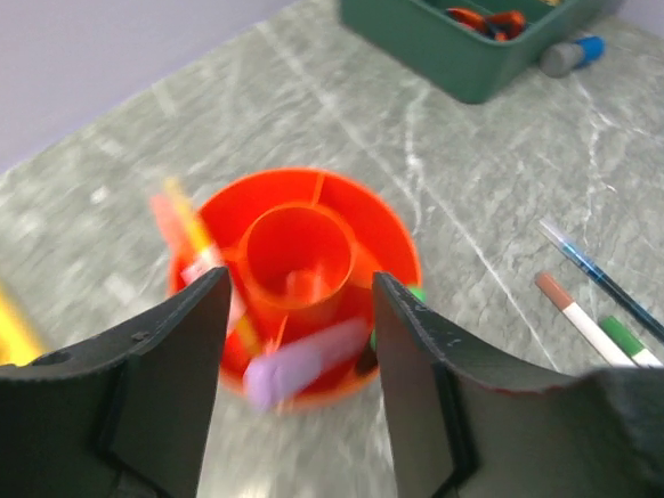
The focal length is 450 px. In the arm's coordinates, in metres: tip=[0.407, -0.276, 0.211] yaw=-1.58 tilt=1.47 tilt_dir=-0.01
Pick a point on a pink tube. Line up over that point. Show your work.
Pink tube: pixel (276, 375)
Spot straight below the gripper: (308, 369)
Offset right in the picture: about -0.015 m
Offset up in the picture: about -0.008 m
Picture right, in the arm's axes = (cos(yaw), sin(yaw)) = (cos(-1.58), sin(-1.58)) = (-0.009, -1.000)
Picture up, in the arm's axes = (-sin(yaw), cos(yaw)) = (1.000, -0.009)
Move = offset right * picture right + offset up * picture up = -0.015 * (-0.009, -1.000) + (-0.008) * (1.000, -0.009) = (-0.008, 0.015) m
New position = tip + move = (0.407, -0.276) + (-0.008, 0.015) = (0.399, -0.261) m
Length of the move = sqrt((-0.008)^2 + 0.015^2) = 0.017 m
Lined up already (within 0.02 m)? 0.017 < 0.02, so yes
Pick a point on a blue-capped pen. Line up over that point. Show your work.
Blue-capped pen: pixel (550, 230)
Spot straight below the gripper: (308, 369)
Offset right in the picture: about 0.204 m
Offset up in the picture: about 0.146 m
Picture right, in the arm's axes = (cos(yaw), sin(yaw)) = (cos(-1.58), sin(-1.58)) = (-0.009, -1.000)
Picture up, in the arm's axes = (-sin(yaw), cos(yaw)) = (1.000, -0.009)
Move = offset right * picture right + offset up * picture up = 0.204 * (-0.009, -1.000) + 0.146 * (1.000, -0.009) = (0.144, -0.205) m
New position = tip + move = (0.407, -0.276) + (0.144, -0.205) = (0.551, -0.481) m
Length of the move = sqrt(0.144^2 + (-0.205)^2) = 0.251 m
Lined up already (within 0.02 m)? 0.251 >= 0.02, so no
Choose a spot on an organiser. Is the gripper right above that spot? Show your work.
Organiser: pixel (469, 64)
Spot straight below the gripper: (308, 369)
Offset right in the picture: about 0.147 m
Offset up in the picture: about 0.302 m
Picture right, in the arm's axes = (cos(yaw), sin(yaw)) = (cos(-1.58), sin(-1.58)) = (-0.009, -1.000)
Picture up, in the arm's axes = (-sin(yaw), cos(yaw)) = (1.000, -0.009)
Move = offset right * picture right + offset up * picture up = 0.147 * (-0.009, -1.000) + 0.302 * (1.000, -0.009) = (0.301, -0.150) m
New position = tip + move = (0.407, -0.276) + (0.301, -0.150) = (0.708, -0.426) m
Length of the move = sqrt(0.301^2 + (-0.150)^2) = 0.336 m
Lined up (within 0.02 m)? 0.336 >= 0.02, so no
